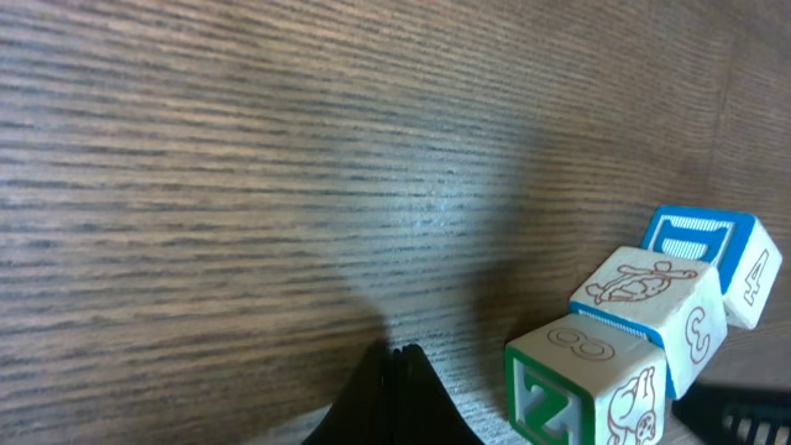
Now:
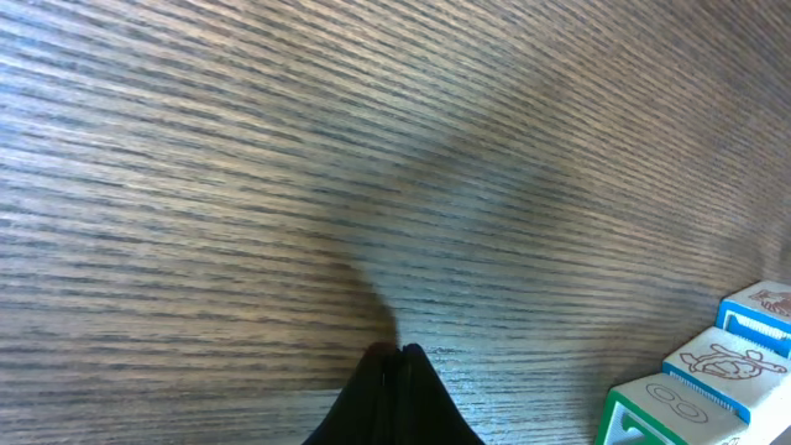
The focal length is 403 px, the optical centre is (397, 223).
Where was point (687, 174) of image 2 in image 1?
[518, 66]
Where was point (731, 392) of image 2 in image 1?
[637, 316]
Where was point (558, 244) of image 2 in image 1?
[349, 174]
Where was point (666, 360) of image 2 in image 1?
[572, 297]
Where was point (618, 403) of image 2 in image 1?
[516, 360]
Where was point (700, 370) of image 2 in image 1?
[606, 299]
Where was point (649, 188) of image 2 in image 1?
[467, 88]
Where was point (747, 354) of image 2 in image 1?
[655, 267]
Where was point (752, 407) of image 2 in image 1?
[660, 327]
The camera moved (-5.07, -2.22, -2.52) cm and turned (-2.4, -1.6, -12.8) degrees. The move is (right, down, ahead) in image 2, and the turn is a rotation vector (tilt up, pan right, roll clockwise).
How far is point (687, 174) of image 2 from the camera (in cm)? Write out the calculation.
Same point in image 1: (518, 66)
Lens distortion: small
Corrected for the turn = (518, 66) rotated by (2.4, 1.6, 12.8) degrees = (567, 78)
Shift in x = 567 - 687 = -120 px
Pixels from centre = 567 - 397 = 170 px
Depth = (focal length · move right - pixels from centre · move ahead) / shift = (403 · (-5.07) - 170 · (-2.52)) / (-120) = (-2043.21 - (-428.4)) / (-120) = -1614.81 / (-120) = 13.5 cm
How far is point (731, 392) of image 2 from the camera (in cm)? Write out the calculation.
Same point in image 1: (637, 316)
Lens distortion: small
Corrected for the turn = (637, 316) rotated by (2.4, 1.6, 12.8) degrees = (624, 352)
Shift in x = 624 - 731 = -107 px
Pixels from centre = 624 - 397 = 227 px
Depth = (focal length · move right - pixels from centre · move ahead) / shift = (403 · (-5.07) - 227 · (-2.52)) / (-107) = (-2043.21 - (-572.04)) / (-107) = -1471.17 / (-107) = 13.7 cm
